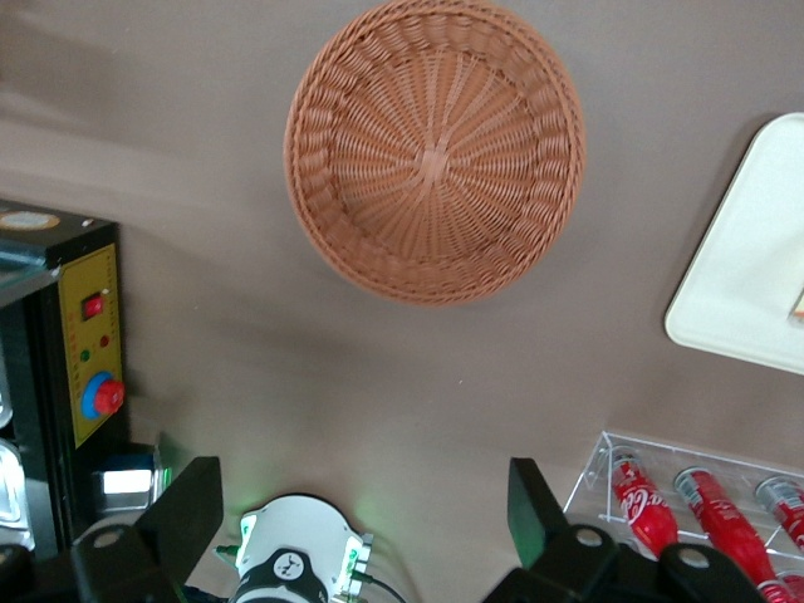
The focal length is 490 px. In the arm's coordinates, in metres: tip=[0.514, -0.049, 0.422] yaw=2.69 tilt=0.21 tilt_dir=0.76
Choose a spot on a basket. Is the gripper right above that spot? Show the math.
Basket: at (435, 148)
Where the gripper would land: (418, 225)
Error right in the picture ≈ 0.018 m
Error up in the picture ≈ 0.081 m
Picture right, in the arm's axes = (cos(yaw), sin(yaw)) = (cos(2.69), sin(2.69)) = (-0.900, 0.436)
Picture up, in the arm's axes = (-sin(yaw), cos(yaw)) = (-0.436, -0.900)
Move = error right × picture right + error up × picture up = 0.018 × (-0.900, 0.436) + 0.081 × (-0.436, -0.900) = (-0.052, -0.065) m
New position = tip + move = (0.514, -0.049) + (-0.052, -0.065) = (0.462, -0.114) m
Distance to move = √((-0.052)² + (-0.065)²) = 0.083 m
Lined up (within 0.02 m)? 0.083 ≥ 0.02, so no
